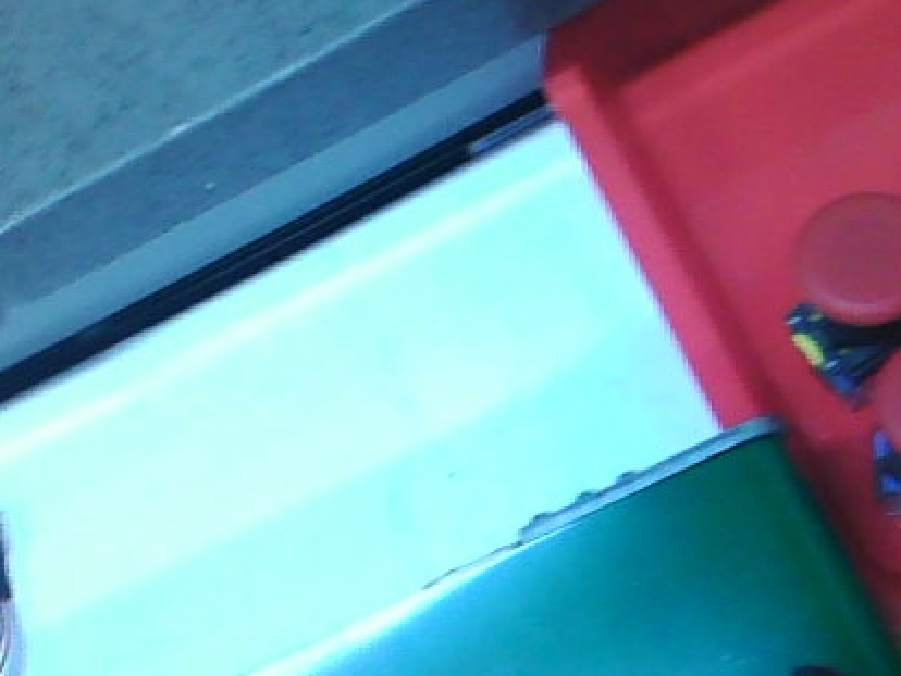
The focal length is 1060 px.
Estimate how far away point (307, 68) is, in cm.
33.7
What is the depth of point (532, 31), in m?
0.356
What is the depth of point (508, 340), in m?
0.398
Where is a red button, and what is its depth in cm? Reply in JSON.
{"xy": [869, 248], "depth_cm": 28.3}
